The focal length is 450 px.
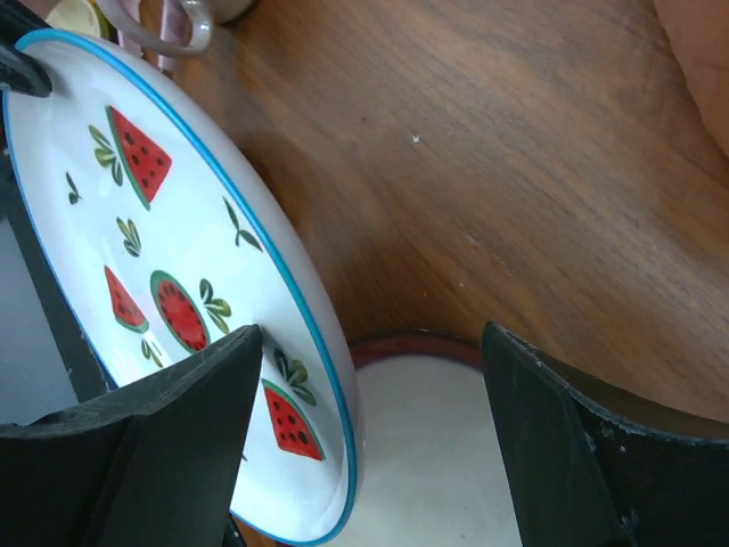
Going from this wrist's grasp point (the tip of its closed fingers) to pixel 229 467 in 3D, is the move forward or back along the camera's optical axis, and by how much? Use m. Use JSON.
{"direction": "back", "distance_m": 0.032}

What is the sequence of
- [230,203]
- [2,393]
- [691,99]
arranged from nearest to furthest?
[230,203], [691,99], [2,393]

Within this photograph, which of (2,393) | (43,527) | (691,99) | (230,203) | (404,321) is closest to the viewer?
(43,527)

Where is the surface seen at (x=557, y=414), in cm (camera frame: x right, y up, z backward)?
(3.6, -2.6, -8.7)

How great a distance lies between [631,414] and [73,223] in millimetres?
222

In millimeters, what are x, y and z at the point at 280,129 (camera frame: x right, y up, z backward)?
(-67, 108, -320)

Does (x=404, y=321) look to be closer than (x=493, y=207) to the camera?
No

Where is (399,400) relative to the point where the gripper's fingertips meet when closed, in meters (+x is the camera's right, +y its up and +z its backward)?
(0.015, -0.048, -0.095)

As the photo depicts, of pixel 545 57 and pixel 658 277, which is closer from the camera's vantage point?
pixel 658 277

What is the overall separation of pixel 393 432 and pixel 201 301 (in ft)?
0.430

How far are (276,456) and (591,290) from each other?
163mm

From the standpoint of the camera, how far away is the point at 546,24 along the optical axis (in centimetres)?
23.1

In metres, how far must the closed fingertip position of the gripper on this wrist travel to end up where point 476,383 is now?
0.098

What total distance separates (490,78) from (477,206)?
71 millimetres

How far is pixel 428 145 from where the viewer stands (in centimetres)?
26.3

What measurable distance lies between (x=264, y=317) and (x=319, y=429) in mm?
41

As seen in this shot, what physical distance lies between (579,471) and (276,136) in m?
0.300

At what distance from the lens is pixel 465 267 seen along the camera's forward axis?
0.816 ft

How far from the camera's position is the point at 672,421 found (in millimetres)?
70

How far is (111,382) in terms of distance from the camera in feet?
1.330

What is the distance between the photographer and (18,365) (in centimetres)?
49.4

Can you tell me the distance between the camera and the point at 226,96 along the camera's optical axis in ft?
1.150

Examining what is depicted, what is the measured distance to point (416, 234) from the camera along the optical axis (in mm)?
264

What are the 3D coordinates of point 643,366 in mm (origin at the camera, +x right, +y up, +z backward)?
(124, -40, -204)

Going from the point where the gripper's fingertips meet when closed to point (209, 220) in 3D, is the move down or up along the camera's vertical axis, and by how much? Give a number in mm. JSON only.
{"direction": "up", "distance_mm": 36}

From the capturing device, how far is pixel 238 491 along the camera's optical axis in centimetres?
20.1

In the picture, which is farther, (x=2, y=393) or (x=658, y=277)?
(x=2, y=393)
